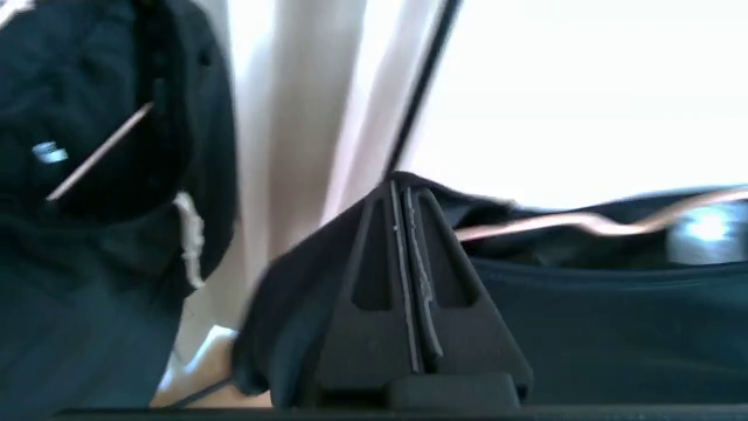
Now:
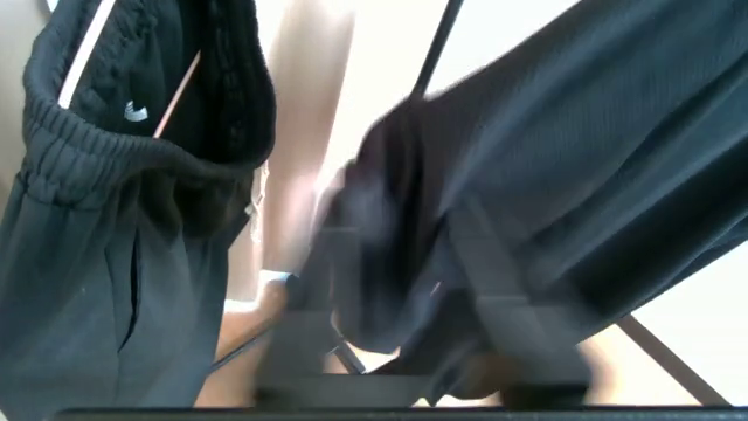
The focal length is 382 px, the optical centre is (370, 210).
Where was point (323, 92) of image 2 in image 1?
[319, 139]
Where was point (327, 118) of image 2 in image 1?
[326, 164]
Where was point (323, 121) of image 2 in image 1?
[321, 166]
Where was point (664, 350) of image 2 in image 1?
out of view
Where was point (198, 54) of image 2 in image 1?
[140, 103]
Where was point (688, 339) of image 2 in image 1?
out of view
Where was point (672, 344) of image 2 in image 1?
out of view
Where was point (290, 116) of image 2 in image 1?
[286, 159]
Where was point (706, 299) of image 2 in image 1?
out of view
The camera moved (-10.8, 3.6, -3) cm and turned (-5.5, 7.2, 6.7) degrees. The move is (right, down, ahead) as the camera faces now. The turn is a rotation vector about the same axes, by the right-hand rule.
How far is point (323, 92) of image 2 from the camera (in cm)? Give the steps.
Match in image 1: (319, 139)
Lens distortion: small
With the camera's turn undone = (319, 139) rotated by (5.5, -7.2, -6.7) degrees = (257, 108)
Disparity in x = 257 - 323 = -66 px
Pixels from centre = 257 - 370 = -113 px
Depth = (focal length × move right - pixels from centre × move ahead) / disparity = (382 × (-10.8) - (-113) × (-3)) / (-66) = (-4125.6 - 339) / (-66) = -4464.6 / (-66) = 67.6 cm
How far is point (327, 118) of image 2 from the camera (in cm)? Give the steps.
Match in image 1: (326, 164)
Lens distortion: small
With the camera's turn undone = (326, 164) rotated by (5.5, -7.2, -6.7) degrees = (268, 133)
Disparity in x = 268 - 327 = -59 px
Pixels from centre = 268 - 370 = -102 px
Depth = (focal length × move right - pixels from centre × move ahead) / disparity = (382 × (-10.8) - (-102) × (-3)) / (-59) = (-4125.6 - 306) / (-59) = -4431.6 / (-59) = 75.1 cm
